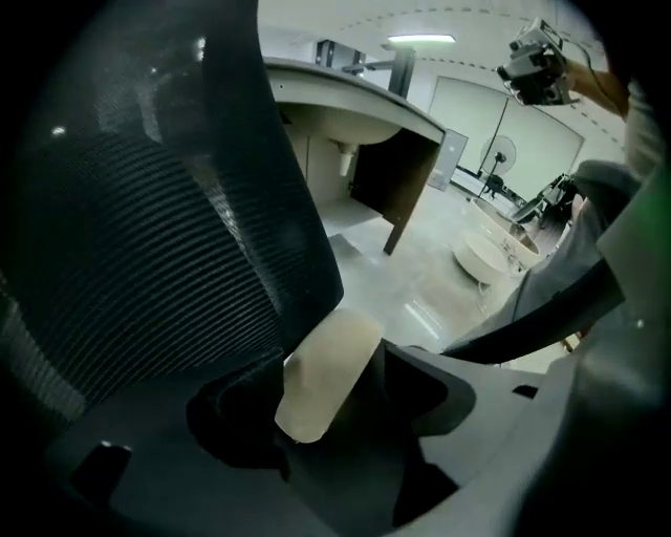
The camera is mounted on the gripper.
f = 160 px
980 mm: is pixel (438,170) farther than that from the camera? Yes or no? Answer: yes
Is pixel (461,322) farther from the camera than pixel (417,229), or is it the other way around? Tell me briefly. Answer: Pixel (417,229), by depth.
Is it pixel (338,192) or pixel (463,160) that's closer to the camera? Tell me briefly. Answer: It looks like pixel (338,192) is nearer.
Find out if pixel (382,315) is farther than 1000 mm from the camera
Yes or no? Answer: no
